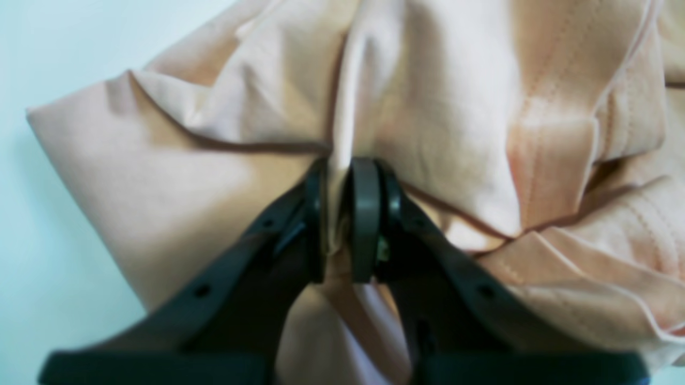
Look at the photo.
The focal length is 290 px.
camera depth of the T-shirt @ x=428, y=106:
10.2 centimetres.
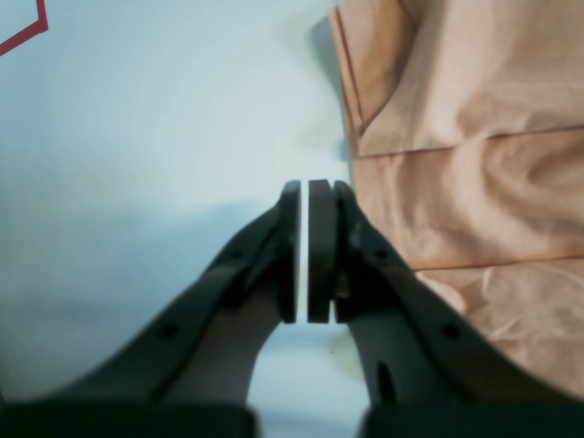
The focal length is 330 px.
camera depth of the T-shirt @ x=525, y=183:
14.6 centimetres.
